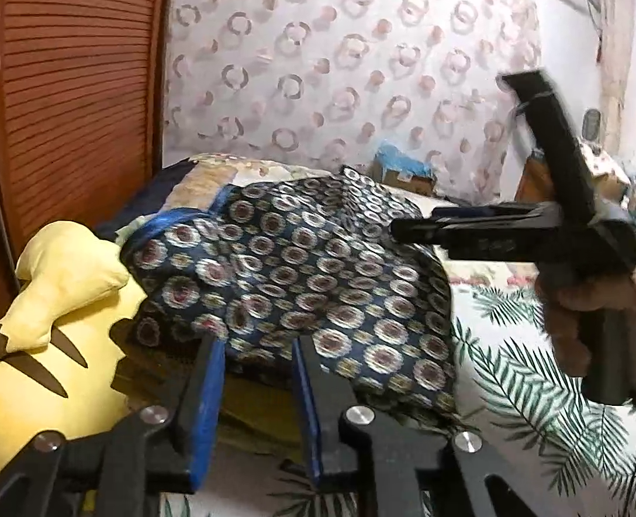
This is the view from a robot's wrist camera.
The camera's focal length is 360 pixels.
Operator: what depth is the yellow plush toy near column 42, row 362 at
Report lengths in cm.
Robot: 26.2cm.
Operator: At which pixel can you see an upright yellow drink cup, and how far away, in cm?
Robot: I can't spot any upright yellow drink cup.
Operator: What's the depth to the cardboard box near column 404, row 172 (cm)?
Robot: 192.3cm.
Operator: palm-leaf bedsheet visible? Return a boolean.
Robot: True
